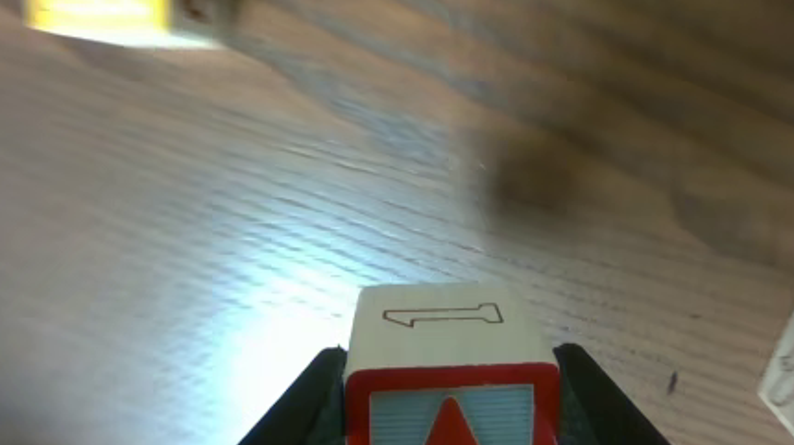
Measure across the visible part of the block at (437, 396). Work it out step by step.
Real size ≈ 2.7 cm
Opposite edges: (346, 396), (558, 396)
Size in the image = 558 − 346 = 212 px
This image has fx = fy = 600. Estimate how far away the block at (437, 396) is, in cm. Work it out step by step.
Distance from the camera = focal length × real size ÷ size in the image = 600 × 2.7 ÷ 212 = 7.6 cm
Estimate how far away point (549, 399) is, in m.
0.077
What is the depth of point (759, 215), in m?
0.148
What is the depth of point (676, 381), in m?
0.155
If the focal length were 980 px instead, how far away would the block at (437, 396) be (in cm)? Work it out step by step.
Distance from the camera = focal length × real size ÷ size in the image = 980 × 2.7 ÷ 212 = 12.5 cm
